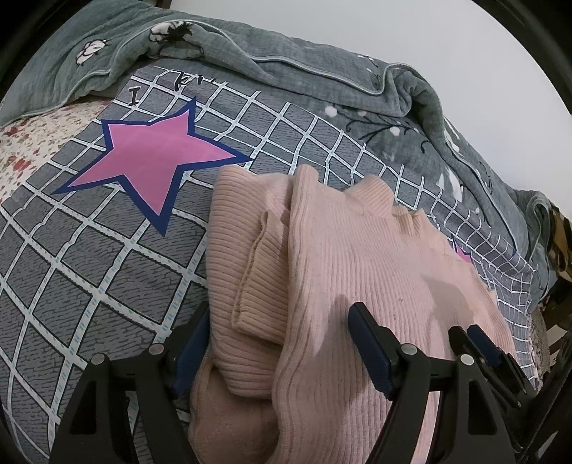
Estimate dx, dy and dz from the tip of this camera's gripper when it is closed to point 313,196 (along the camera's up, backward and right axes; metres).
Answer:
(0.073, -0.028, 0.023)

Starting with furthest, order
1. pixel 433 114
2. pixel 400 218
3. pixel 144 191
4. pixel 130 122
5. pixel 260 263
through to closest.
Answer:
1. pixel 433 114
2. pixel 400 218
3. pixel 130 122
4. pixel 144 191
5. pixel 260 263

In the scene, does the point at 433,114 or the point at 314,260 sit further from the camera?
the point at 433,114

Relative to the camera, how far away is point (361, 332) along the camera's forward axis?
9.0 centimetres

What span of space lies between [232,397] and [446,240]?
0.327 m

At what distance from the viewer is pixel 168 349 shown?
6.8 cm

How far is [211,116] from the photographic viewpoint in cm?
22.1

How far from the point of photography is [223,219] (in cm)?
12.1

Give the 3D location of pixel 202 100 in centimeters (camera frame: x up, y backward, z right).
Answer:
(17.8, -20.8, -9.7)

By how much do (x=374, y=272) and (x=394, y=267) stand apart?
0.086 feet

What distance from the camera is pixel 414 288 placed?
14.2 cm

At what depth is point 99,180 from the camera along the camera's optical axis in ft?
0.418

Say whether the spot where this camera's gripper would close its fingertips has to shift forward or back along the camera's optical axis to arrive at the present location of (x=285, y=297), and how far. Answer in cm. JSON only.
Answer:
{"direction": "back", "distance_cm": 2.3}

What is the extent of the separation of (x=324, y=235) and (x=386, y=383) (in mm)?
100

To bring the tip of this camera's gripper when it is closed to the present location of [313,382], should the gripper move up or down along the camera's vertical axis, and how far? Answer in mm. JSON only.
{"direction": "down", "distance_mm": 21}

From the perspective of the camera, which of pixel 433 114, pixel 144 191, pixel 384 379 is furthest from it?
pixel 433 114

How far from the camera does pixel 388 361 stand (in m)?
0.066

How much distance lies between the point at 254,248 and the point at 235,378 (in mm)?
65

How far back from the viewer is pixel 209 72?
0.218 meters

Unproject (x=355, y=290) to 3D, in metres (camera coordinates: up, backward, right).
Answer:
(-0.025, -0.122, 0.042)

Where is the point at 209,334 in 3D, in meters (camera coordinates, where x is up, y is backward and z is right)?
(-0.041, -0.094, -0.034)

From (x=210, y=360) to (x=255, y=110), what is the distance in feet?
0.864

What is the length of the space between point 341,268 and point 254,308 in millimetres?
59

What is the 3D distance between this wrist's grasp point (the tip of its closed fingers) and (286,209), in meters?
0.060

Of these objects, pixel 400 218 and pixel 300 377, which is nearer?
pixel 300 377

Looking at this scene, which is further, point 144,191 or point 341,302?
point 144,191

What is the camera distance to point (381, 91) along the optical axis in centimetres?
27.0
